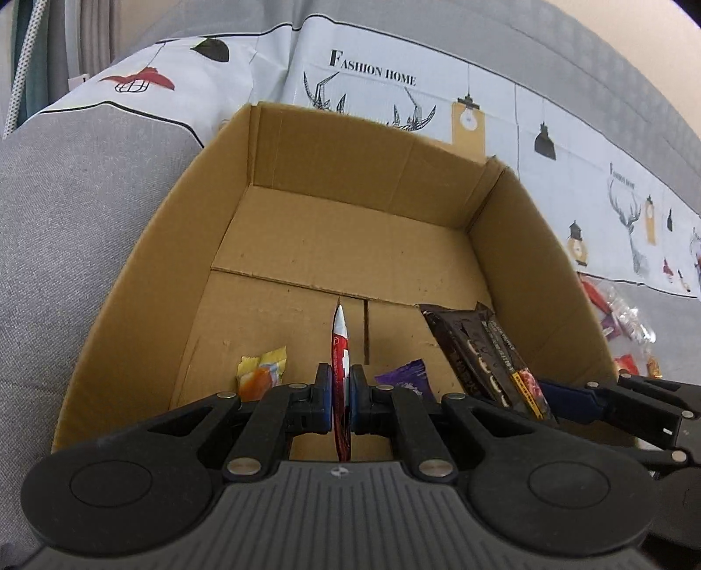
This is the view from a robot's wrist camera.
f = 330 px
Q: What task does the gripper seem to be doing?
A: Moving small wrapped items into or out of a box
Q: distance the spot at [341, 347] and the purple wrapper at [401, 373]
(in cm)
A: It comes to 7.7 cm.
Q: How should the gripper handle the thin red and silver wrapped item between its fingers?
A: Hold it with a light, steady grip so that the wrapper and its contents aren't crushed.
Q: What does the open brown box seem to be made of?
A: Cardboard
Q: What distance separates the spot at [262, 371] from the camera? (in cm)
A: 18.8 cm, roughly.
